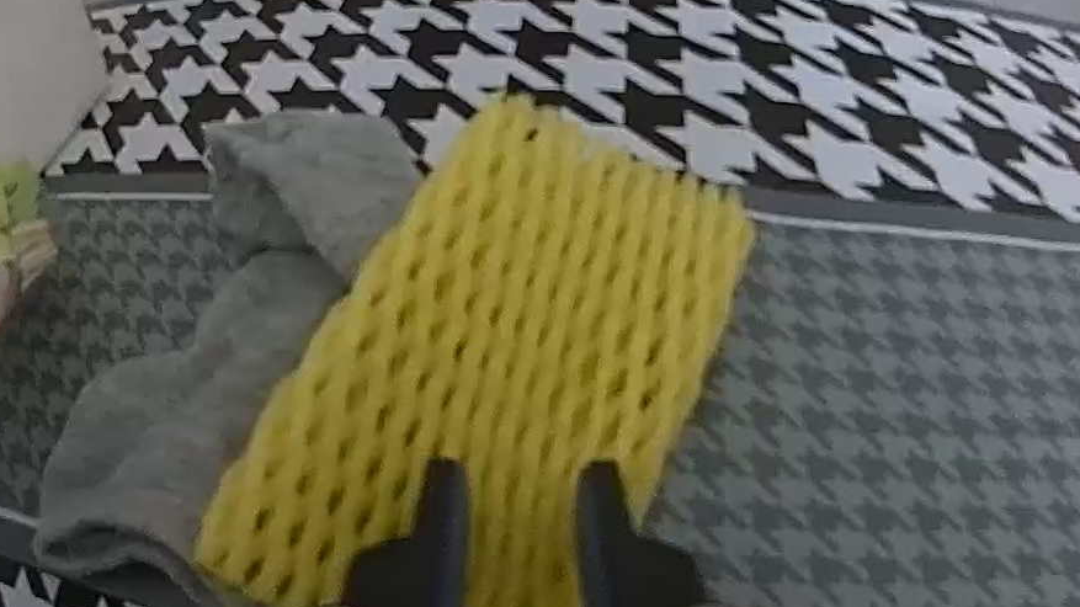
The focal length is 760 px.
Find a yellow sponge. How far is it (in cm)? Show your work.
Pixel: (535, 326)
Endpoints: (327, 317), (657, 482)
Size in pixels = √((657 − 327)² + (482 − 317)²) = 369 px
Real size ≈ 6.7 cm
Depth = focal length × real size / size in pixels = 760 × 6.7 / 369 = 13.8 cm
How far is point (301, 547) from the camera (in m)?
0.113
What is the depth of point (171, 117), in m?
0.234
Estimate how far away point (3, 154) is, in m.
0.202
